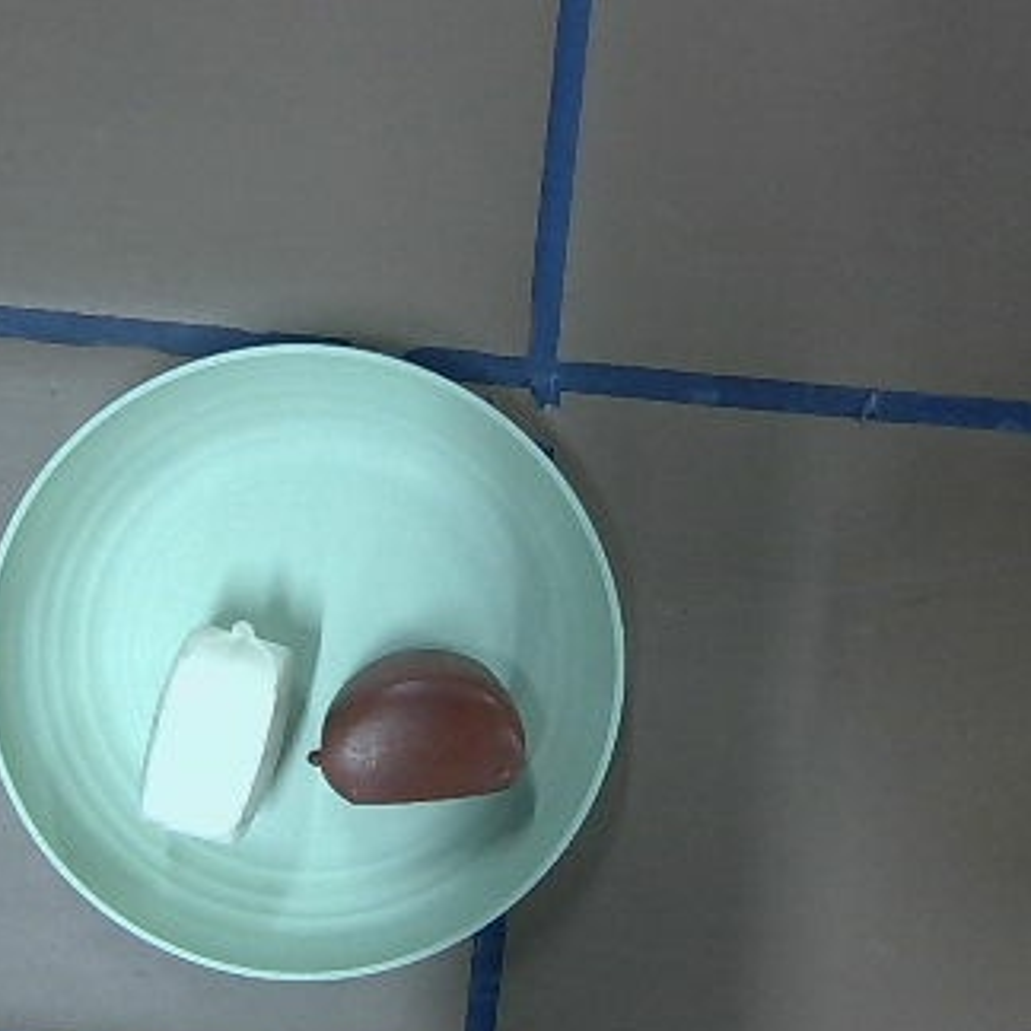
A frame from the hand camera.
how wide would u say the pale green plate is
(Unit: centimetres) Roughly is fine.
=> Approx. 20 cm.
How far away does the pale green plate sit from the point where this was shot? (Unit: centimetres) Roughly is fine.
=> Approx. 48 cm.
